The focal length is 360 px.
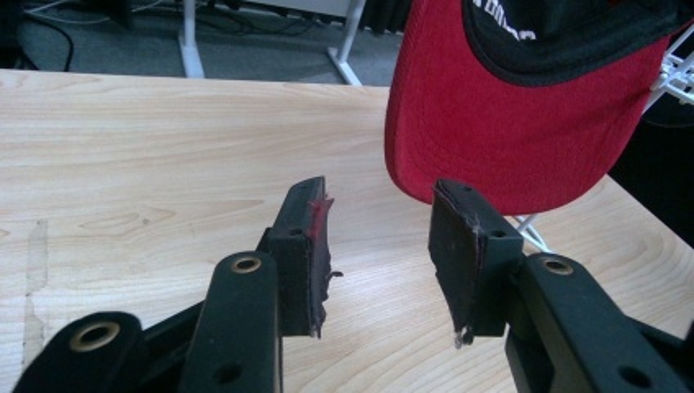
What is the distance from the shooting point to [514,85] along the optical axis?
182 mm

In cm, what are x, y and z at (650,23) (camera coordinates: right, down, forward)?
(16.5, -9.4, 19.2)

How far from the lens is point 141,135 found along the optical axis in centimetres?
32.6

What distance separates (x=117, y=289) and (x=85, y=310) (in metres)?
0.020

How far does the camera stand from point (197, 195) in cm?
29.9

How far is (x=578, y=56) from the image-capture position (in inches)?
7.30

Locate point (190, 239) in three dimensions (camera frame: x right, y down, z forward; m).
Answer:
(-0.119, 0.033, 0.269)

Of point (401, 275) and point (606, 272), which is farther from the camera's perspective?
point (606, 272)

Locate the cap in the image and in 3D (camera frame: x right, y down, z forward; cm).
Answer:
(506, 123), at (8.5, -3.9, 19.0)

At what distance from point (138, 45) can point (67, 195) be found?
152.6 centimetres

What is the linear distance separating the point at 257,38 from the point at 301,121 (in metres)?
1.634

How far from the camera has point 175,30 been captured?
5.384 feet

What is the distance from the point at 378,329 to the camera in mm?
266

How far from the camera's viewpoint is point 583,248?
0.417 metres

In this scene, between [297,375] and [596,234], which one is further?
[596,234]

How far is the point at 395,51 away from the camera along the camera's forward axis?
2.267 metres

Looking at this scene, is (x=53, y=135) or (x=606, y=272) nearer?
(x=53, y=135)

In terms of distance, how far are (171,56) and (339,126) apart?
1.385m
